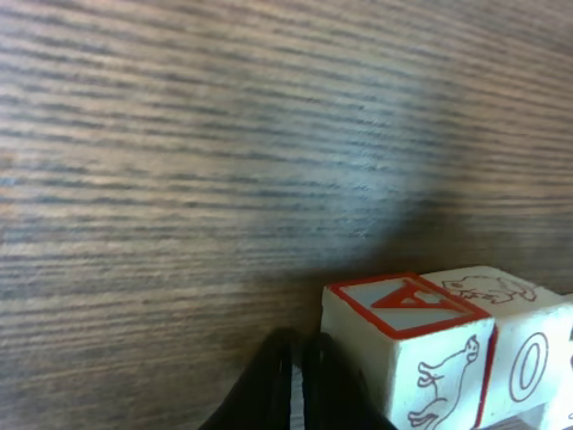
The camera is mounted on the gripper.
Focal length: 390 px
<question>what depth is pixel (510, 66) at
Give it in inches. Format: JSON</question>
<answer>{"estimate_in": 4.3}</answer>
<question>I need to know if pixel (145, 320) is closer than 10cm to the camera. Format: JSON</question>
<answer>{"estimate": true}</answer>
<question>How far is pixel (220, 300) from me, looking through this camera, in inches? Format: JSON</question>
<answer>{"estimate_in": 3.5}</answer>
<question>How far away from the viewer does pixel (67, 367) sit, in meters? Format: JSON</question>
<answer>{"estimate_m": 0.080}</answer>
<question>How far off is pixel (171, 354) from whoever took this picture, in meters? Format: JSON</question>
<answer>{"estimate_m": 0.088}</answer>
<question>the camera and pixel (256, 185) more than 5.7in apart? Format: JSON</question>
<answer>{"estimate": false}</answer>
